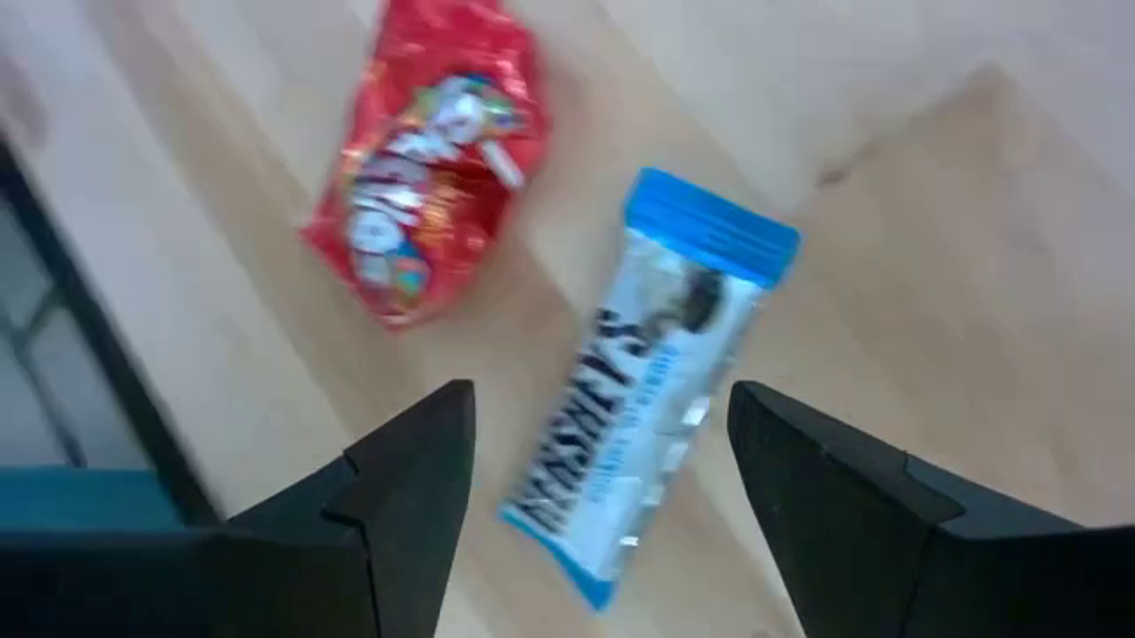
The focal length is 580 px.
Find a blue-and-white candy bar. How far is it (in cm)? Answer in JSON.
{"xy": [641, 373], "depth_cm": 11.6}
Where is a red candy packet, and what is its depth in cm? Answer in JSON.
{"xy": [426, 185], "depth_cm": 12.5}
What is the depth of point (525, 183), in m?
0.135
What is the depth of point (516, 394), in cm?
14.0
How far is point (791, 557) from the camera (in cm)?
8.5
